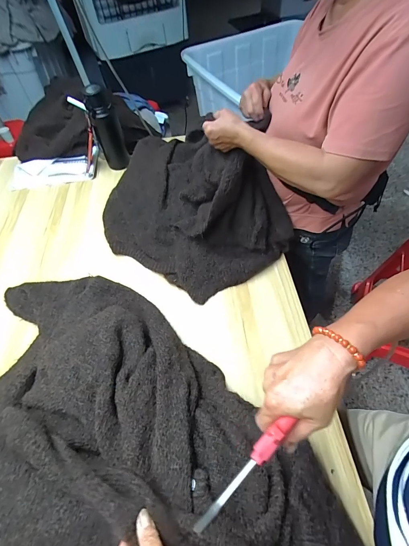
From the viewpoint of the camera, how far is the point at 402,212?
5.484 ft

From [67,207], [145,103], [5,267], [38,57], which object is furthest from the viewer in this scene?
[38,57]

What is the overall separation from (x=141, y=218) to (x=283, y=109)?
423mm

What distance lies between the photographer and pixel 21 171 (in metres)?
0.97

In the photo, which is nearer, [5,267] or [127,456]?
[127,456]

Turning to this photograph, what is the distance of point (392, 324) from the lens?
0.31 metres

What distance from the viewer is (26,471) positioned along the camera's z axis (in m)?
0.41

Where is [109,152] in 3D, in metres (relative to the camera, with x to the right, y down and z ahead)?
(-0.311, -0.394, 0.930)

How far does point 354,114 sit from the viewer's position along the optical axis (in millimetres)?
453

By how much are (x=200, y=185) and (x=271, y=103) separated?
23.8cm

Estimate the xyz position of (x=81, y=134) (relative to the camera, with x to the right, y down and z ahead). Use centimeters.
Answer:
(-42.1, -47.5, 96.8)

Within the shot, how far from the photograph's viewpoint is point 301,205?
69.9 centimetres

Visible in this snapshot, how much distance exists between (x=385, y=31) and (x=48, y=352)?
0.77m

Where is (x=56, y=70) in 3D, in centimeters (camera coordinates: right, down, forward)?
(-92.8, -126.5, 177.3)

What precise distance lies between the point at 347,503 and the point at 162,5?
2318 mm

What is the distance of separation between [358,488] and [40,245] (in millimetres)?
907

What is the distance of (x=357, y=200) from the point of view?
689mm

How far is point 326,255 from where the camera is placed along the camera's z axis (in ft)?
2.71

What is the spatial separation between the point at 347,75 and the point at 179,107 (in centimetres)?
227.6

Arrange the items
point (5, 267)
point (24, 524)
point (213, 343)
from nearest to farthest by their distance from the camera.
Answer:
point (24, 524), point (213, 343), point (5, 267)

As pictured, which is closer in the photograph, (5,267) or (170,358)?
(170,358)

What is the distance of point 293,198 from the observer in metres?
0.69

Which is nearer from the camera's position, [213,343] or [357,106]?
[357,106]
